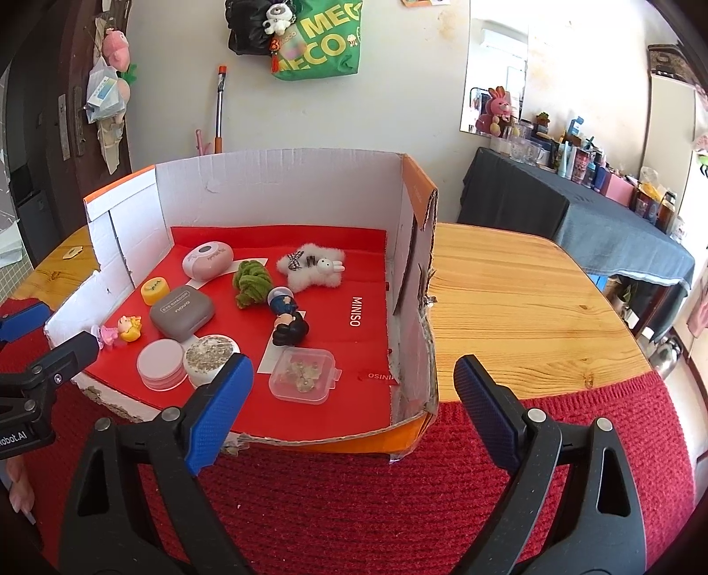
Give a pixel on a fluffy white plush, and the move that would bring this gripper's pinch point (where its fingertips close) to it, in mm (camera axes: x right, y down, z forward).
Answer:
[311, 268], offset (-36, -48, 103)

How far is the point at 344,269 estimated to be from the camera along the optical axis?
256mm

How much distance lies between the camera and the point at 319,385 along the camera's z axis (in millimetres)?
137

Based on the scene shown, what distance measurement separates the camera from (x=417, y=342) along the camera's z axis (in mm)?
140

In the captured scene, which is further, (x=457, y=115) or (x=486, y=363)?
(x=457, y=115)

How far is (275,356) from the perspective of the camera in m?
0.174

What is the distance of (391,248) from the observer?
0.271 metres

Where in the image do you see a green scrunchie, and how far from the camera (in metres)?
(251, 283), 0.200 metres

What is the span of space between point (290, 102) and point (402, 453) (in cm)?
122.4

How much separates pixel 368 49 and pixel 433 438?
4.010 feet

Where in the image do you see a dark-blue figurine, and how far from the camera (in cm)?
(286, 314), 17.8 cm

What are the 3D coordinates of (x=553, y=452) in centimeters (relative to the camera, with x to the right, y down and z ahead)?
(5.4, 4.5, 4.7)

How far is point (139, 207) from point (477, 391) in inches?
12.79

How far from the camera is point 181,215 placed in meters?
0.265

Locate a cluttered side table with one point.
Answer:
[597,208]

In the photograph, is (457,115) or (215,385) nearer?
(215,385)

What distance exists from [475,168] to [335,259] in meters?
1.051

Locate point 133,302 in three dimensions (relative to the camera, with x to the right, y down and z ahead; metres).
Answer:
(-0.212, 0.020, 0.203)

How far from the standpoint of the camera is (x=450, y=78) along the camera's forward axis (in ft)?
2.775

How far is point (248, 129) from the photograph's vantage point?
3.354 feet

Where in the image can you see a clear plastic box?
(306, 374)

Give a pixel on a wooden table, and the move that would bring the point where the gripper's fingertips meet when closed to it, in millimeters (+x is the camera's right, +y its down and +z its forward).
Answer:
(522,310), offset (167, -8, 102)

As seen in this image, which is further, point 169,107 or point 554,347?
point 169,107
